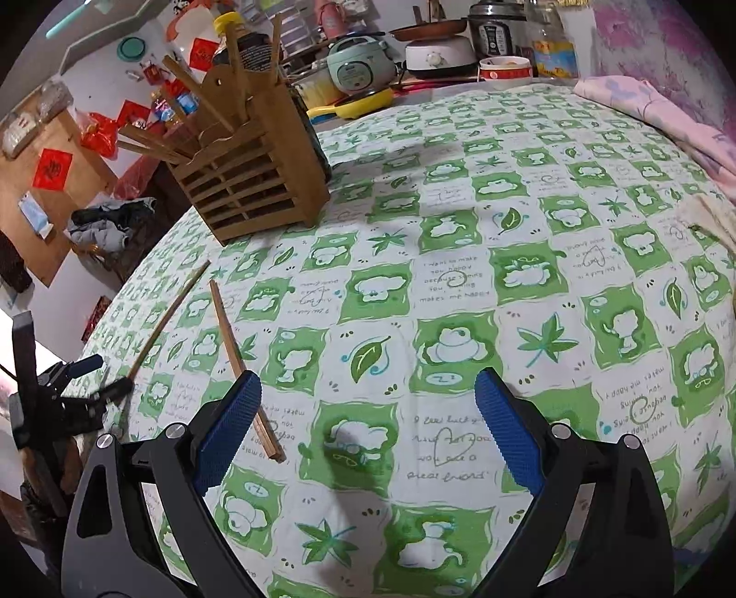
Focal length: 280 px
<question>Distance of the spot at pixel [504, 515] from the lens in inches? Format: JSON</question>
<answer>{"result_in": 2.9}</answer>
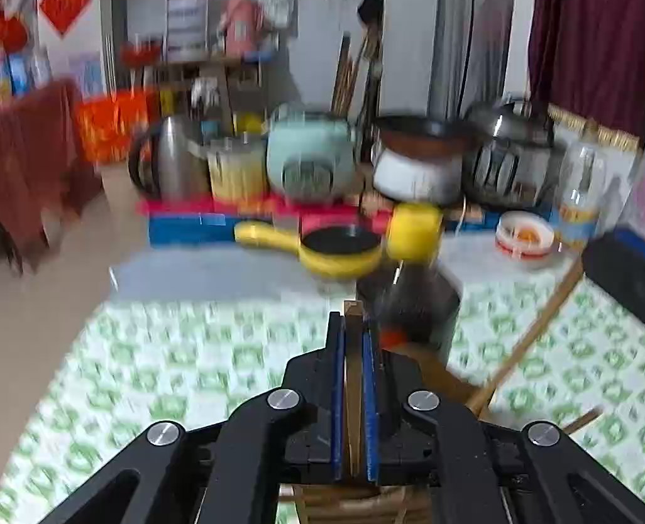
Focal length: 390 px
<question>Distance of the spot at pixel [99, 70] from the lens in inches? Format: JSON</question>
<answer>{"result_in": 69.6}</answer>
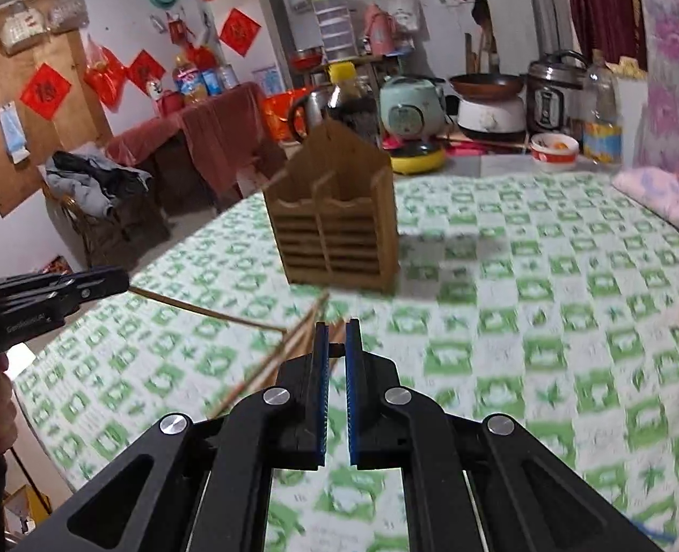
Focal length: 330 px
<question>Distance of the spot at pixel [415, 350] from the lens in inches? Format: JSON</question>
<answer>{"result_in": 12.1}</answer>
